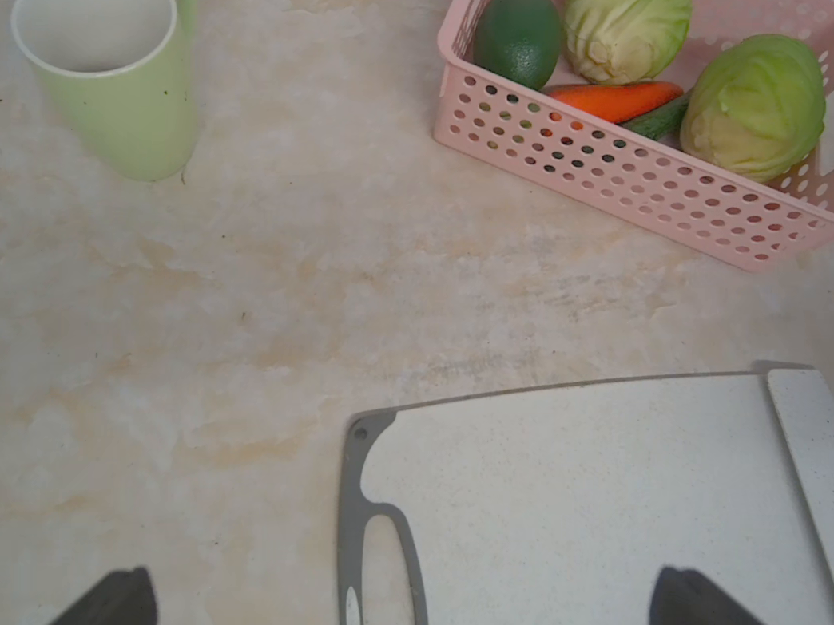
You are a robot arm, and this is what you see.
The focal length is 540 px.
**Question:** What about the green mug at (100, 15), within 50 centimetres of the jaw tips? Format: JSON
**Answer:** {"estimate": true}

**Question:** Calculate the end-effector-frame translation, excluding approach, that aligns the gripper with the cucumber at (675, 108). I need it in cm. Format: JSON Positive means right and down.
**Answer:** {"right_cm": 22.5, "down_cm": -0.8}

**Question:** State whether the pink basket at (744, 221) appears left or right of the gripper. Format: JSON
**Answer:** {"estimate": "right"}

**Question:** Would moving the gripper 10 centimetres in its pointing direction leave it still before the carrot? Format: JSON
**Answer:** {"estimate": true}

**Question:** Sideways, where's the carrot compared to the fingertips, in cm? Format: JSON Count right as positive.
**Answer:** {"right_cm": 17.7}

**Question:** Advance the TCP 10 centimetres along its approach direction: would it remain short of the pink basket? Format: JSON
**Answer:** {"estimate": true}

